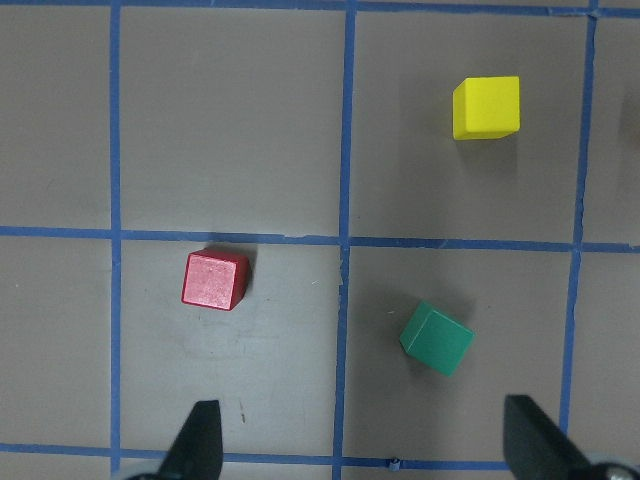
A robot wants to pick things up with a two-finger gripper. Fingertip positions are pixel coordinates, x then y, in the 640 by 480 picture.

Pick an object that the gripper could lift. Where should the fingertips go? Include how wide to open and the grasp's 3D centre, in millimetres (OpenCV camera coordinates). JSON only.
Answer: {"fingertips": [[476, 76], [488, 146]], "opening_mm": 68, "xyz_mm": [150, -124, 456]}

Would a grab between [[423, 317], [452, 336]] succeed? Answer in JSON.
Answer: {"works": false, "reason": "too_narrow"}

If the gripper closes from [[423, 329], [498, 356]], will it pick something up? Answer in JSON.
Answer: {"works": false, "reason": "finger_hits_object"}

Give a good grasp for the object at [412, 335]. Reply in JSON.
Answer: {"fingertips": [[393, 325], [471, 346]]}

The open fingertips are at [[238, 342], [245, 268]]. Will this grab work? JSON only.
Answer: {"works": false, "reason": "finger_hits_object"}

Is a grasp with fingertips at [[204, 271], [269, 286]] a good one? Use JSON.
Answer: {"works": false, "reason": "finger_hits_object"}

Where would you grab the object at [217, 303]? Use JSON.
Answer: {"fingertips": [[182, 271], [252, 282]]}

